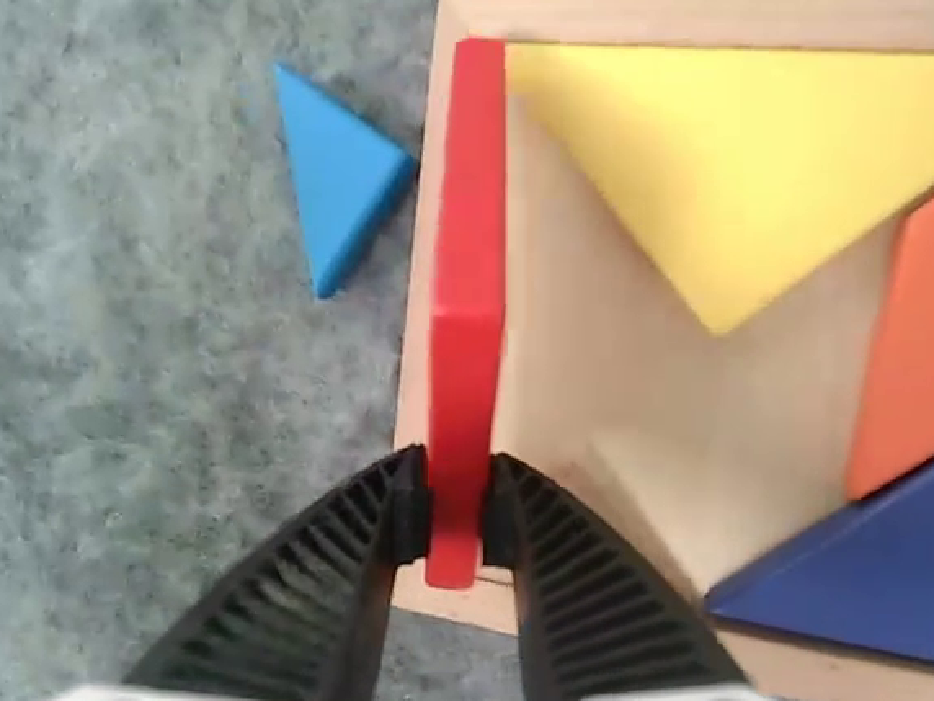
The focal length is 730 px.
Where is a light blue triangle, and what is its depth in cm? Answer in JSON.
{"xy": [338, 169], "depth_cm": 14.8}
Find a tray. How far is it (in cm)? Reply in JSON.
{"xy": [693, 10], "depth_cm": 12.9}
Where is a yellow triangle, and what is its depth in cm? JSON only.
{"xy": [758, 162], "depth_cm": 12.7}
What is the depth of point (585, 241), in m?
0.143
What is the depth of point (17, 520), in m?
0.190
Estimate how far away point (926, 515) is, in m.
0.124
